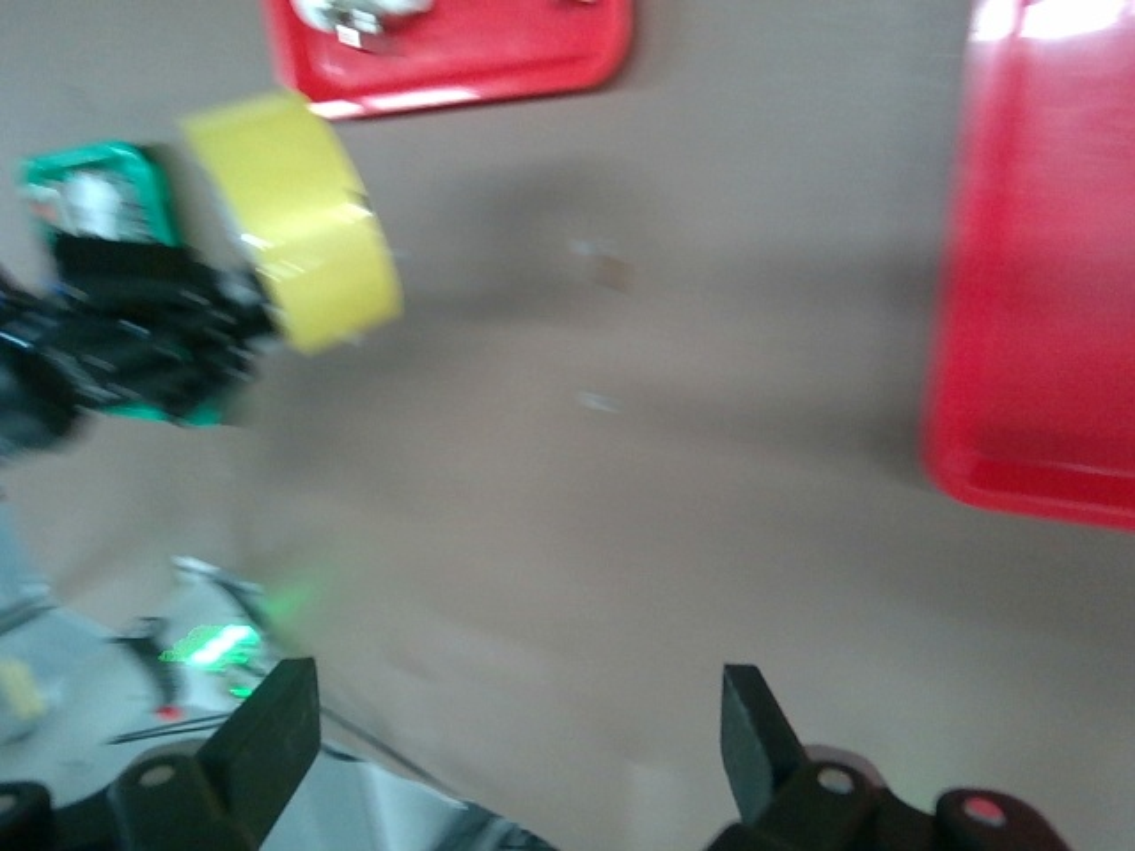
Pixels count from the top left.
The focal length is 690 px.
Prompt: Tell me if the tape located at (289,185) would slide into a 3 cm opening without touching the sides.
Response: No

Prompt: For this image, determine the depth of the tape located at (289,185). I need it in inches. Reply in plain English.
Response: From the viewpoint of this photo, the tape located at (289,185) is 11.7 in away.

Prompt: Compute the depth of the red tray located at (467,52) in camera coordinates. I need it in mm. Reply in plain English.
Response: From where the picture was taken, the red tray located at (467,52) is about 534 mm away.

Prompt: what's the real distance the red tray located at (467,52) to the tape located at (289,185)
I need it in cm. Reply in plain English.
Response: A straight line from the red tray located at (467,52) to the tape located at (289,185) would be 30.6 cm long.

